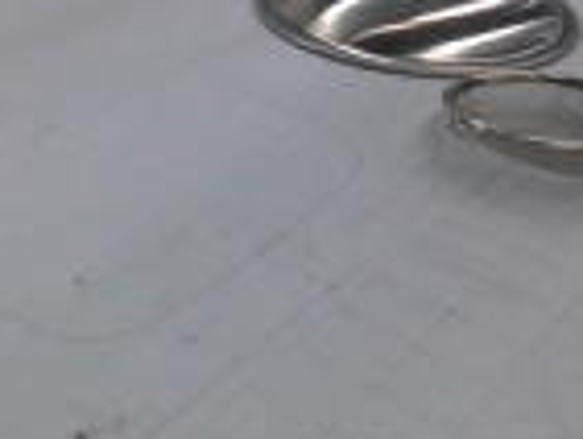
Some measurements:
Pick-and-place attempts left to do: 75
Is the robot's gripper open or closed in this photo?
It can't be told, because no gripper fingers are clearly visible.

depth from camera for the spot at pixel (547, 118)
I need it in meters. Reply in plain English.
The depth of the spot at pixel (547, 118) is 0.350 meters.

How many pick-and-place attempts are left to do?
There are 75 pick-and-place attempts left to do.

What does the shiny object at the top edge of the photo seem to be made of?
Shiny metal

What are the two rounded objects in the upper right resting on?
A pale, marked surface

